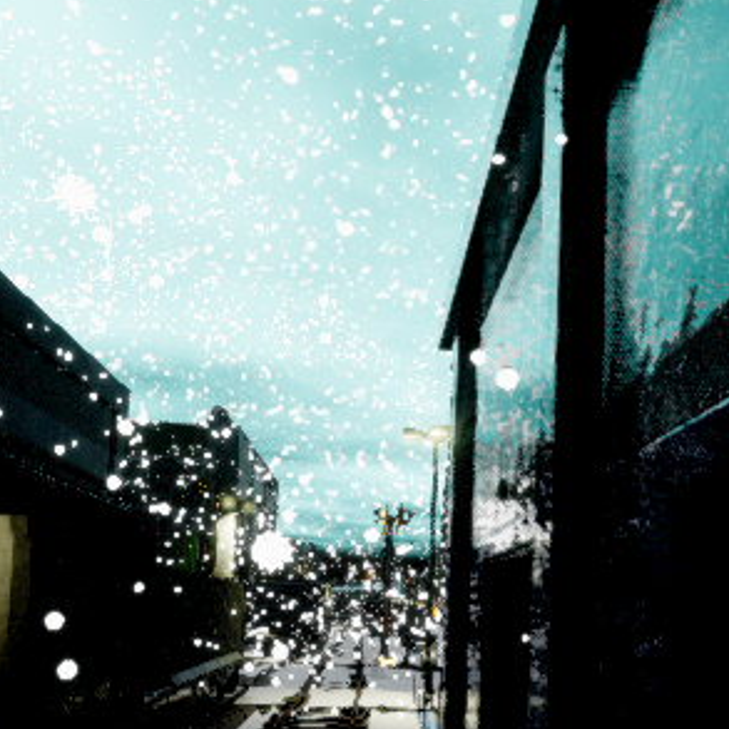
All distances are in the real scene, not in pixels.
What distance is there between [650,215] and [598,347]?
1570 millimetres

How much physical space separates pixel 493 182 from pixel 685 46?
5920 millimetres

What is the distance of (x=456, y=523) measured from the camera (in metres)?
17.7

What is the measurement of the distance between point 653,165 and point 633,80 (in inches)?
53.3

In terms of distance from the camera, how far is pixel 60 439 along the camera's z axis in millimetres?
24672

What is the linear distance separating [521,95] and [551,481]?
526cm

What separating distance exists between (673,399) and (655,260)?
1428 mm

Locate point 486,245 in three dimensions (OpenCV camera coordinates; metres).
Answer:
(2.23, -2.00, 14.80)

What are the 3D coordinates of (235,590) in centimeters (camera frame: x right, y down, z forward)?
(-434, 771, 2650)

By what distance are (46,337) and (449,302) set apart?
11596 millimetres

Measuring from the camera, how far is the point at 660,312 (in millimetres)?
6788

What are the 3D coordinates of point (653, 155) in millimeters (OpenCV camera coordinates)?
(2624, -1813, 7478)

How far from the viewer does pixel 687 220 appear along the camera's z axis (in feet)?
21.0

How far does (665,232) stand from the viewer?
6899 millimetres

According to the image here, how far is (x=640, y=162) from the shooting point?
7831 mm

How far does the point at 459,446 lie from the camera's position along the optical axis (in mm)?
18242

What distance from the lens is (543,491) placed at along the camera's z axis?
8423 mm

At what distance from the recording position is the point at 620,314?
793 centimetres
